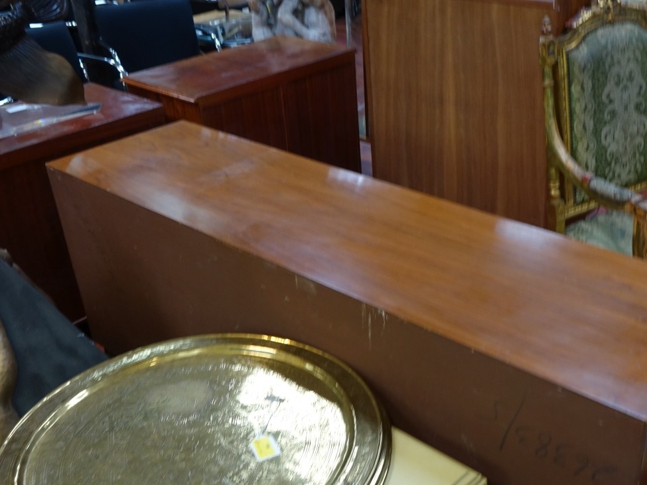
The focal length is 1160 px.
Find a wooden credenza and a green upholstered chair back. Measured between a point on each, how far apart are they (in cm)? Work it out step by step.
Wooden credenza: at (431, 322), depth ≈ 215.7 cm
Green upholstered chair back: at (610, 99), depth ≈ 313.7 cm
Offset across the image ≈ 78.7 cm
Depth offset = 313.7 - 215.7 = 98.0 cm
Total distance = sqrt(offset across the image^2 + depth offset^2) = sqrt(78.7^2 + 98.0^2) = 125.7 cm
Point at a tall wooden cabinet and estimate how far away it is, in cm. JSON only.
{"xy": [462, 85], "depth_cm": 347.5}
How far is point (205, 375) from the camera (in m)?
2.285
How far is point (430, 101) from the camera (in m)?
3.595
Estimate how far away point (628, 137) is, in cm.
319.4
